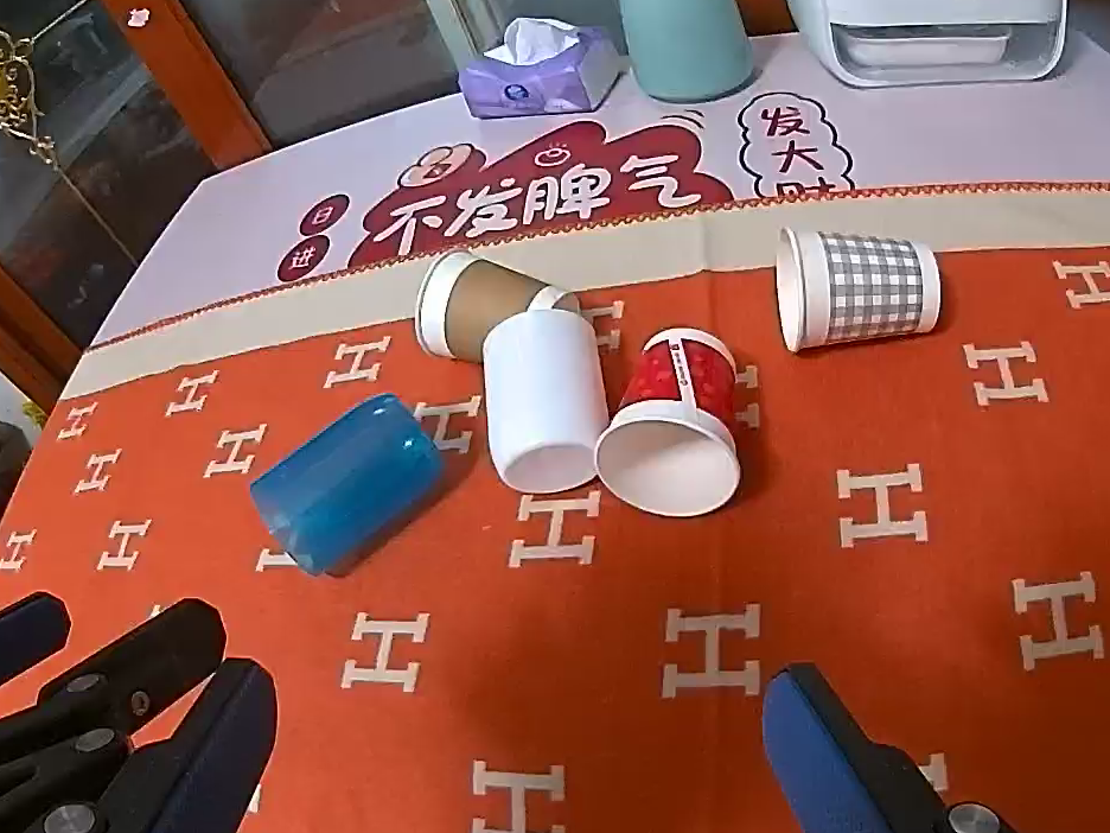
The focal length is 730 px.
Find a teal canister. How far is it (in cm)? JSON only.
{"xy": [688, 43], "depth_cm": 54.5}
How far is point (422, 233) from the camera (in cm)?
60.8
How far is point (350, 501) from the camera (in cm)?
40.5
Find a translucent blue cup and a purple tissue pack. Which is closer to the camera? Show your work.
Translucent blue cup: pixel (365, 471), depth: about 40.6 cm
Purple tissue pack: pixel (569, 70), depth: about 60.8 cm
Comparison: 40.6 < 60.8
Closer: translucent blue cup
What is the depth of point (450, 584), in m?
0.402
